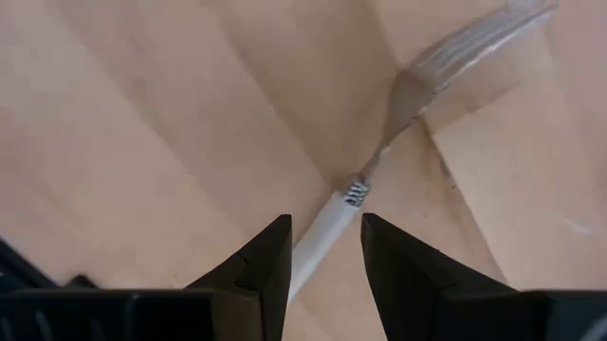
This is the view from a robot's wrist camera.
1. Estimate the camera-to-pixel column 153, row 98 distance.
11.7cm
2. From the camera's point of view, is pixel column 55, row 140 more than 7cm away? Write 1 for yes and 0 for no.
1
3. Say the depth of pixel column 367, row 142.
11.8cm
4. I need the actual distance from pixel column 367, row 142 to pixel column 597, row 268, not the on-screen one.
11.7cm
